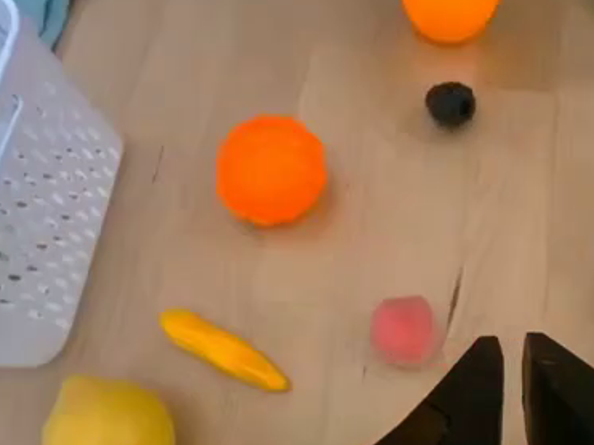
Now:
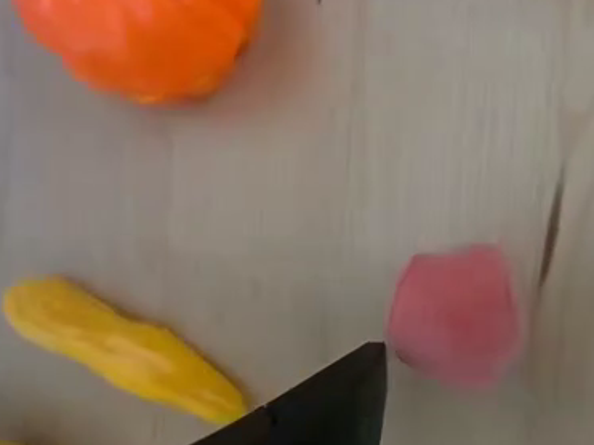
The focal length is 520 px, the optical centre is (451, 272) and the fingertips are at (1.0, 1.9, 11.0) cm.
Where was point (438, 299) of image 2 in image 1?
[395, 320]
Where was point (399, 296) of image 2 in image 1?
[375, 318]
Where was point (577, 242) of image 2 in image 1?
[467, 302]
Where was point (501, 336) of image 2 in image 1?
[426, 341]
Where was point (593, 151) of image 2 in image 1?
[476, 260]
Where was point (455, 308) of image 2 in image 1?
[403, 322]
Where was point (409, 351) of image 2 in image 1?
[380, 346]
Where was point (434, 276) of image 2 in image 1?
[394, 308]
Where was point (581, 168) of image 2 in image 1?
[470, 267]
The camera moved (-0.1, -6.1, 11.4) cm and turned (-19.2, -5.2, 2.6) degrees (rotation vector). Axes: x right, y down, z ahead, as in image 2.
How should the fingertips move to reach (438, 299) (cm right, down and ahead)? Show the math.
In image 1: (395, 320)
Lens distortion: small
With the camera's turn undone = (395, 320) rotated by (19.2, 5.2, -2.6) degrees = (440, 145)
Shift in y = 145 − 299 = -154 px
Pixels from centre = 145 − 272 = -127 px
Depth = (focal length × move down − pixels from centre × move ahead) ÷ shift = (520 × (-6.1) − (-127) × 11.4) ÷ (-154) = (-3172 − (-1447.8)) ÷ (-154) = -1724.2 ÷ (-154) = 11.2 cm
Right of the camera = (x − centre x) × depth ÷ focal length = (438 − 451) × 11.2 ÷ 520 = -0.3 cm
Down from the camera = (y − centre y) × depth ÷ focal length = (299 − 272) × 11.2 ÷ 520 = 0.6 cm
Offset = (right, down, depth) − fingertips = (-0.3, 0.6, 11.2) − (1.0, 1.9, 11.0) = (-1.3, -1.3, 0.2) cm
Is that point where the fingertips would close? maybe
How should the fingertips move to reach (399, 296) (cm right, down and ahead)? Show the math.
In image 1: (375, 318)
Lens distortion: small
With the camera's turn undone = (375, 318) rotated by (19.2, 5.2, -2.6) degrees = (420, 144)
Shift in y = 144 − 296 = -152 px
Pixels from centre = 144 − 272 = -128 px
Depth = (focal length × move down − pixels from centre × move ahead) ÷ shift = (520 × (-6.1) − (-128) × 11.4) ÷ (-152) = (-3172 − (-1459.2)) ÷ (-152) = -1712.8 ÷ (-152) = 11.3 cm
Right of the camera = (x − centre x) × depth ÷ focal length = (399 − 451) × 11.3 ÷ 520 = -1.1 cm
Down from the camera = (y − centre y) × depth ÷ focal length = (296 − 272) × 11.3 ÷ 520 = 0.5 cm
Offset = (right, down, depth) − fingertips = (-1.1, 0.5, 11.3) − (1.0, 1.9, 11.0) = (-2.1, -1.4, 0.3) cm
Is that point where the fingertips would close? maybe
